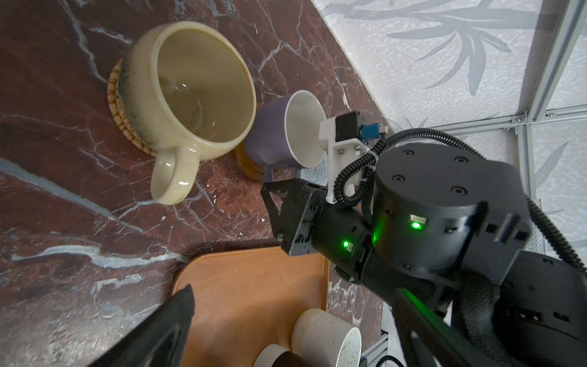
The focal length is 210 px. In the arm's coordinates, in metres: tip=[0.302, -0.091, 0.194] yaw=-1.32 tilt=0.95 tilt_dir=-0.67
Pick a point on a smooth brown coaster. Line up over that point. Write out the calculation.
Smooth brown coaster: at (249, 164)
Going straight down, the gripper lands at: (158, 241)
Error right in the image ≈ 0.105 m
Error up in the image ≈ 0.086 m
Image right, in the arm's axes = (cos(yaw), sin(yaw)) = (cos(-1.32), sin(-1.32)) = (0.248, -0.969)
Image up, in the arm's axes = (-sin(yaw), cos(yaw)) = (0.969, 0.248)
Move = error right × image right + error up × image up = 0.105 × (0.248, -0.969) + 0.086 × (0.969, 0.248) = (0.109, -0.080) m
Target = tip + move = (0.302, -0.091) + (0.109, -0.080) = (0.411, -0.171) m
Length of the move = √(0.109² + (-0.080)²) = 0.135 m
Lined up before the move (within 0.02 m)? 0.135 ≥ 0.02, so no
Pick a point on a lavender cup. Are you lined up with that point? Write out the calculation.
Lavender cup: at (270, 140)
Going straight down, the gripper lands at: (158, 241)
Error right in the image ≈ 0.091 m
Error up in the image ≈ 0.105 m
Image right, in the arm's axes = (cos(yaw), sin(yaw)) = (cos(-1.32), sin(-1.32)) = (0.248, -0.969)
Image up, in the arm's axes = (-sin(yaw), cos(yaw)) = (0.969, 0.248)
Move = error right × image right + error up × image up = 0.091 × (0.248, -0.969) + 0.105 × (0.969, 0.248) = (0.124, -0.062) m
Target = tip + move = (0.302, -0.091) + (0.124, -0.062) = (0.426, -0.153) m
Length of the move = √(0.124² + (-0.062)²) = 0.139 m
Lined up (within 0.02 m)? 0.139 ≥ 0.02, so no
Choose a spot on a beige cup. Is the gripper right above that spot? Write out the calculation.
Beige cup: at (190, 95)
Going straight down, the gripper lands at: (158, 241)
Error right in the image ≈ 0.021 m
Error up in the image ≈ 0.148 m
Image right, in the arm's axes = (cos(yaw), sin(yaw)) = (cos(-1.32), sin(-1.32)) = (0.248, -0.969)
Image up, in the arm's axes = (-sin(yaw), cos(yaw)) = (0.969, 0.248)
Move = error right × image right + error up × image up = 0.021 × (0.248, -0.969) + 0.148 × (0.969, 0.248) = (0.149, 0.016) m
Target = tip + move = (0.302, -0.091) + (0.149, 0.016) = (0.451, -0.075) m
Length of the move = √(0.149² + 0.016²) = 0.150 m
Lined up (within 0.02 m)? 0.150 ≥ 0.02, so no
